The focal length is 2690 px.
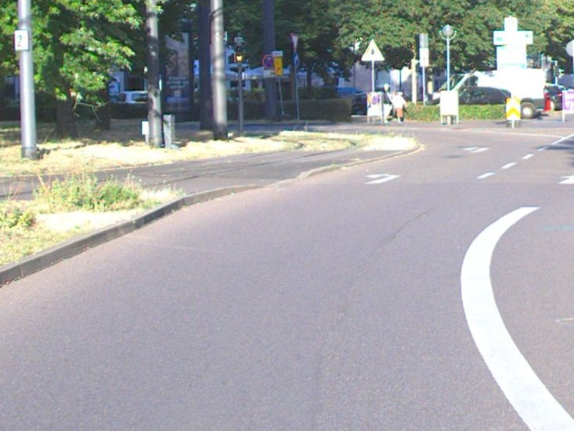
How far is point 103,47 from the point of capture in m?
58.4

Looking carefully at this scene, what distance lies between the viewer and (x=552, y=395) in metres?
13.9

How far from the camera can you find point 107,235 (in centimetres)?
2599

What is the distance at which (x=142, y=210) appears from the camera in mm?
29441

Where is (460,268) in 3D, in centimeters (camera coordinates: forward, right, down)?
(2317, 150, 45)

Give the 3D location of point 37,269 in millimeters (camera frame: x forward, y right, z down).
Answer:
(22271, -2053, 443)

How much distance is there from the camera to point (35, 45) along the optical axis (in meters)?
58.0

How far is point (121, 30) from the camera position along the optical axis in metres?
57.1

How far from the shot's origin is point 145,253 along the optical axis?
80.7 ft

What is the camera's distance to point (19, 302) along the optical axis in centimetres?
1930

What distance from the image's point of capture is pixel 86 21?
56983mm
